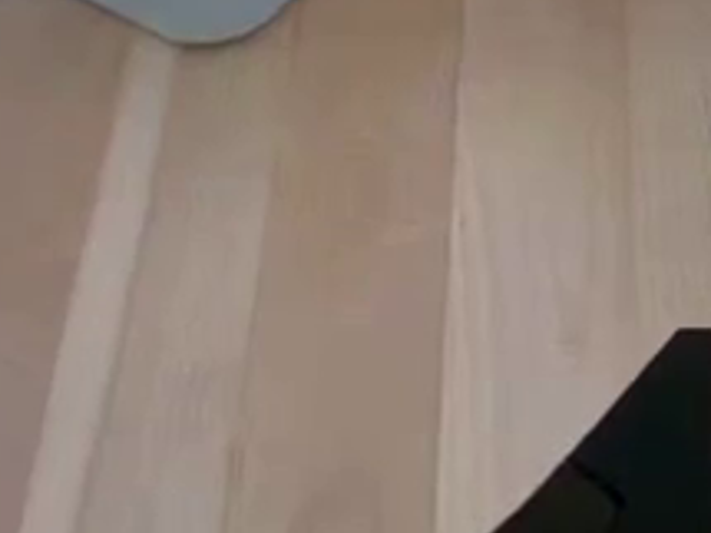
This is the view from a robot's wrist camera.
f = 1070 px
If you stretched a string from pixel 411,283 straight to pixel 246,405, how long would it be? 1.9 inches
Estimate the distance from the camera to pixel 282,395. 10.4 inches
Looking at this photo, what's the depth of pixel 246,405? 10.4 inches
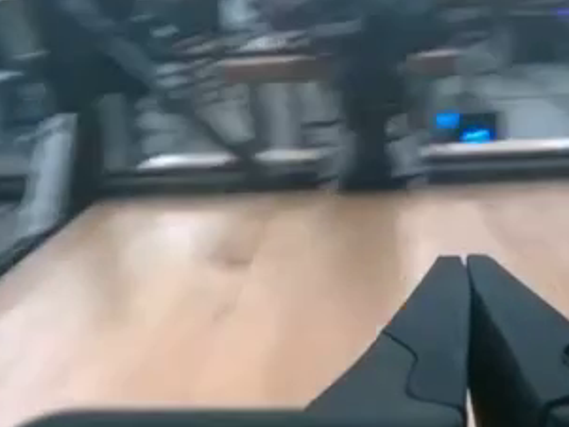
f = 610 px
If you stretched a string from pixel 258,176 straight to pixel 78,46, how long would it be? 10.0 inches
Estimate the distance from the camera to pixel 203,393. 16.4 inches
Looking at this photo, what's the depth of pixel 78,46? 30.0 inches
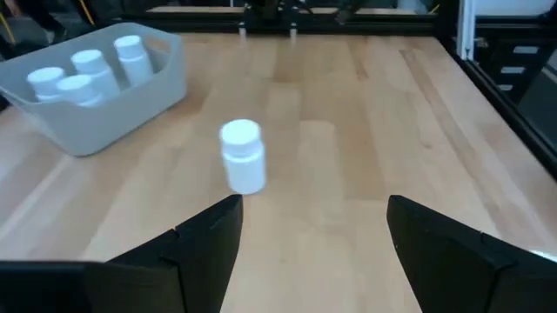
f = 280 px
If you stretched a string from pixel 446,54 straight to pixel 226,263, how long would it be? 23.4 inches
Estimate the distance from the camera to pixel 201,97. 16.6 inches
Looking at this photo, what's the depth of pixel 446,54? 20.7 inches
